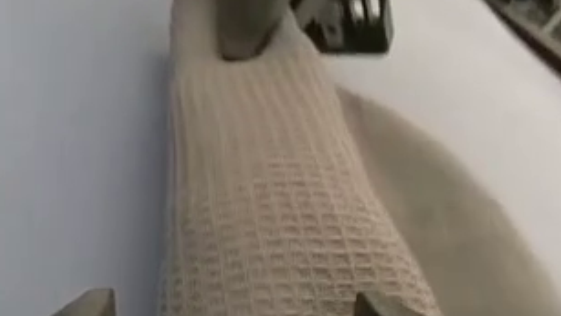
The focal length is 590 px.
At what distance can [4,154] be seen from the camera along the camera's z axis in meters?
0.155

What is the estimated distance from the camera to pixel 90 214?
15.5cm

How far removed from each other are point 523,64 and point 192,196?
0.541m

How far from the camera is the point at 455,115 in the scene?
1.267ft

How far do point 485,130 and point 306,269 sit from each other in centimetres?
29.6

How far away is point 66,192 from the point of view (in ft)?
0.513

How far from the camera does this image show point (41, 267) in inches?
5.20

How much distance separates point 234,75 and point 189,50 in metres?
0.028

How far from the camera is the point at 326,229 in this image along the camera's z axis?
139 millimetres

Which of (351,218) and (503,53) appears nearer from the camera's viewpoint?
(351,218)

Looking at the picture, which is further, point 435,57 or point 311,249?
point 435,57

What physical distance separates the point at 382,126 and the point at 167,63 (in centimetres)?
10.1

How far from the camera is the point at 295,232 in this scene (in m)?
0.136

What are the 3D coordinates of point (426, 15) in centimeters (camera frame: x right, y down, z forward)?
(12.7, -12.6, 57.1)

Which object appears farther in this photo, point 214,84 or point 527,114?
point 527,114

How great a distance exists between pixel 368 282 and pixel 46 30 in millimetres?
157

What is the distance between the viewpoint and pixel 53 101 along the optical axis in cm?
18.5

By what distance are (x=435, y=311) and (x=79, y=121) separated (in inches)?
4.67

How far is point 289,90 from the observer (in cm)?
18.9

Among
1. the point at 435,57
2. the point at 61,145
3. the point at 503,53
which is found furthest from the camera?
the point at 503,53

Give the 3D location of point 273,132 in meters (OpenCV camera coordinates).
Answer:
(-0.003, -0.007, 0.169)

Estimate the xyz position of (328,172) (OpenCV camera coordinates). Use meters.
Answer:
(0.012, 0.004, 0.158)

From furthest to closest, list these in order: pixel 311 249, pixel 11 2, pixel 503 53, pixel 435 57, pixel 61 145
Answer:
pixel 503 53 → pixel 435 57 → pixel 11 2 → pixel 61 145 → pixel 311 249
